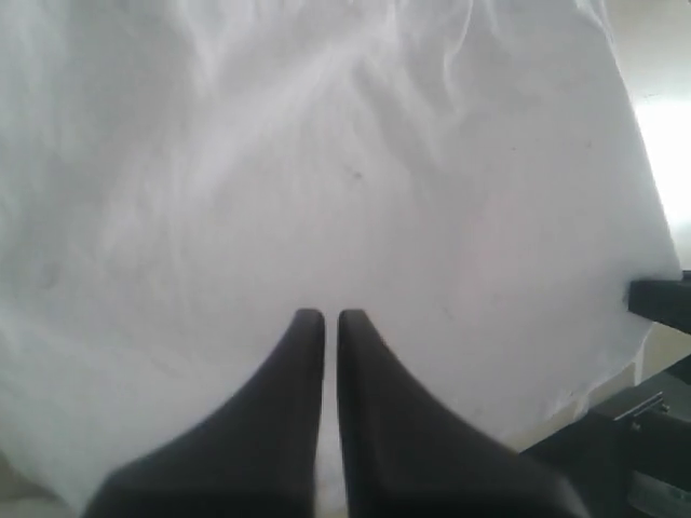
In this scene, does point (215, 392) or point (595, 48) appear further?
point (595, 48)

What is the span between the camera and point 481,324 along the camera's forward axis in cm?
37.5

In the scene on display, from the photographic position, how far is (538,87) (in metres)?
0.40

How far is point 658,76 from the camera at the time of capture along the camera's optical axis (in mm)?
558

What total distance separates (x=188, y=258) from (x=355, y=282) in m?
0.10

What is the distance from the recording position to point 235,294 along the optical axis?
24.8cm

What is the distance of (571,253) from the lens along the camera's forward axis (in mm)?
448

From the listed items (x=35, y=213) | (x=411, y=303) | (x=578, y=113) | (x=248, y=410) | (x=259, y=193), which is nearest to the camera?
(x=248, y=410)

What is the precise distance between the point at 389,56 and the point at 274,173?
0.10 m

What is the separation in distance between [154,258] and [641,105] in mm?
509

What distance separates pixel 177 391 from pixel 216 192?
88 millimetres

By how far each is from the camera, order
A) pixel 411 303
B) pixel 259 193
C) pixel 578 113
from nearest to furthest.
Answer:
pixel 259 193, pixel 411 303, pixel 578 113

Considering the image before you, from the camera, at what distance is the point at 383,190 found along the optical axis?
30.6cm

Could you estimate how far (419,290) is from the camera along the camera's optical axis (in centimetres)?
33.2

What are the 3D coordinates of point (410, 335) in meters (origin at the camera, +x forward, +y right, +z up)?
(0.329, 0.042, -0.062)

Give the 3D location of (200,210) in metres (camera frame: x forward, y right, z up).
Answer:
(0.233, -0.063, 0.011)

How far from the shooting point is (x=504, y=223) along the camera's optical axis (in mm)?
386

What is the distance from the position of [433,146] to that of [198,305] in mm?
176

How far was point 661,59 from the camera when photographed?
56.2 cm

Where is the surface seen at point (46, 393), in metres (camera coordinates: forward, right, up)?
(0.199, -0.110, -0.059)

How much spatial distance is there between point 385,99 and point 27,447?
23.4 centimetres

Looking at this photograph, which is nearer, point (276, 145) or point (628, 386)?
point (276, 145)
